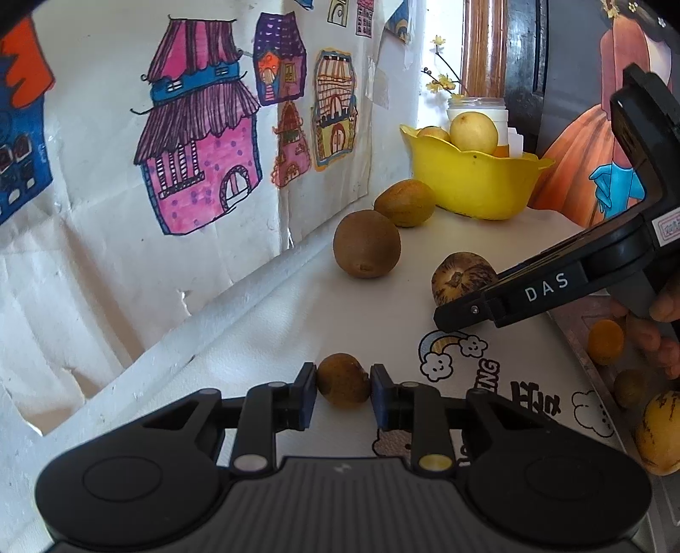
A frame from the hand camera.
What distance is the point at x=217, y=316 from the camera at, in cm?
18.6 centimetres.
Let me know the depth of the point at x=426, y=142. Answer in cm.
34.1 centimetres.
From the camera's point of view, is the point at x=475, y=408 or the point at x=360, y=115 farther away?
The point at x=360, y=115.
Less than 9 centimetres between the lens and the point at x=250, y=220?
Nope.
If I'm looking through this camera, how far away is the point at x=508, y=195, in cm?
33.9 centimetres.
Tell me how far into the scene the point at x=361, y=395 sits, measured from the camera. Answer in cm.
14.2 centimetres.
How far is the point at x=508, y=195 located from the point at x=426, y=142, in cm?
12.1 centimetres.
